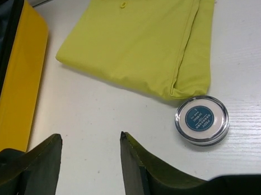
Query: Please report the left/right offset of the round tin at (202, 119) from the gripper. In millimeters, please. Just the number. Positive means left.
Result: -136
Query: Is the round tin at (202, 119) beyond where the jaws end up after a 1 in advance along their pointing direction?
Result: yep
